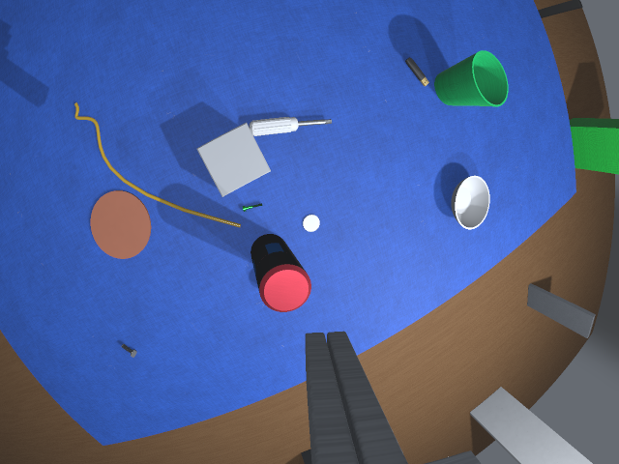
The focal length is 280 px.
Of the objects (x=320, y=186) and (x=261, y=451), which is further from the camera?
(x=261, y=451)

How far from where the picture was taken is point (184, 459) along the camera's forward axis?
138.8cm

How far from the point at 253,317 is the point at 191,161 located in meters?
0.247

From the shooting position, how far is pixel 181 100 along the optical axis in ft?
1.051

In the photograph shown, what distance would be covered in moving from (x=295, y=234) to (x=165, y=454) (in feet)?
6.665

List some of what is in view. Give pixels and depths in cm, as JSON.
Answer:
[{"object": "block", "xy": [233, 159], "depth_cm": 30.0}, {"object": "coaster", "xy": [120, 224], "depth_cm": 33.1}, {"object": "bolt", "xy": [250, 207], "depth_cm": 37.4}, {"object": "screwdriver", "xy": [280, 125], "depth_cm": 34.5}, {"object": "can", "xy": [279, 275], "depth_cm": 26.9}, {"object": "coin", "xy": [310, 222], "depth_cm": 40.5}]

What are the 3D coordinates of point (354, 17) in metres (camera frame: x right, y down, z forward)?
(0.070, -0.331, 0.348)

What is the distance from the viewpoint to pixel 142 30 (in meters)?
0.276

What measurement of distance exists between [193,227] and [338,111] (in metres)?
0.259

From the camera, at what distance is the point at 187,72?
31.3 centimetres

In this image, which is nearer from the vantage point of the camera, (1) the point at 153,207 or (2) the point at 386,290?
(1) the point at 153,207

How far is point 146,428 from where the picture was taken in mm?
416

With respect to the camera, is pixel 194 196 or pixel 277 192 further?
pixel 277 192

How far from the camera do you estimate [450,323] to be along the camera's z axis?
1.651m

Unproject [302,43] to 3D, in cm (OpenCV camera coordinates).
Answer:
(-1.0, -26.7, 34.2)

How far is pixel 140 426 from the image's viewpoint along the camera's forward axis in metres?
0.411

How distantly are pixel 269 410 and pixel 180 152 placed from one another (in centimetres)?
159.6

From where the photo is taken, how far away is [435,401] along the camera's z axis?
1870 millimetres
